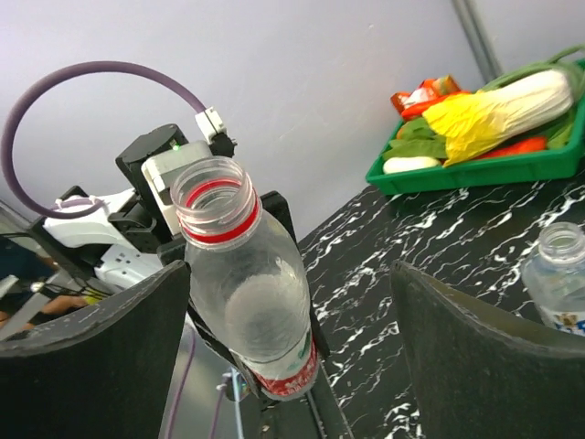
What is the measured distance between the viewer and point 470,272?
51.8 centimetres

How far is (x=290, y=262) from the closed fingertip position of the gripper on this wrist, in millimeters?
18

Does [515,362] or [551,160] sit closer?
[515,362]

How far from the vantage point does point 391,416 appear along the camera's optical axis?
17.34 inches

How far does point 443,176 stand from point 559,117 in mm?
187

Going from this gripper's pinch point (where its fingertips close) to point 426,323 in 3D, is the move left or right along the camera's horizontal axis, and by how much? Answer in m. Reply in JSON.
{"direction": "right", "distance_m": 0.040}

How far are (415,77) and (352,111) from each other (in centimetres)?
16.9

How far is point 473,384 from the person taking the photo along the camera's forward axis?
0.077 m

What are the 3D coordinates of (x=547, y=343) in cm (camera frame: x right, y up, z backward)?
(4.5, -2.2, -6.4)

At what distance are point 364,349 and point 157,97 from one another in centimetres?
61.8

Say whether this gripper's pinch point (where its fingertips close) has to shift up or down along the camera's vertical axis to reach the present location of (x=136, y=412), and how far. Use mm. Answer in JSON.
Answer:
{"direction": "down", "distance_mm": 31}

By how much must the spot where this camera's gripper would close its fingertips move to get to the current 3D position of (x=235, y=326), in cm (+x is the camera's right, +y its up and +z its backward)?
(-2.6, -2.7, -1.3)

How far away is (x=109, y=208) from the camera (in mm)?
425

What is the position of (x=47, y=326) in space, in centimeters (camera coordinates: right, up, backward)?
(-5.7, -2.4, -8.2)

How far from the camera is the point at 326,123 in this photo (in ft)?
2.700

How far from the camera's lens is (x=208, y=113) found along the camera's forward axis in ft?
0.808

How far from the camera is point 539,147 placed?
0.551 meters

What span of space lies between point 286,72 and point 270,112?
8.9cm

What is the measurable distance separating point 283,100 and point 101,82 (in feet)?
1.199

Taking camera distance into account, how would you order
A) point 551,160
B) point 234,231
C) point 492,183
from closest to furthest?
point 234,231 → point 551,160 → point 492,183

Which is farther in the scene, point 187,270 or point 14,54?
point 14,54

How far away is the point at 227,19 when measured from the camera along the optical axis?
0.699m

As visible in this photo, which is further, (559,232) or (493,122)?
(493,122)

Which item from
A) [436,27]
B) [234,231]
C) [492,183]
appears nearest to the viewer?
[234,231]

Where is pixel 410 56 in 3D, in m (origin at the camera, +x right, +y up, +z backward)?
(0.261, 0.380, -0.808)

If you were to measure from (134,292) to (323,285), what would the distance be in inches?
24.03

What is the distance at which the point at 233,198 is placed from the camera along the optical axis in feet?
0.434
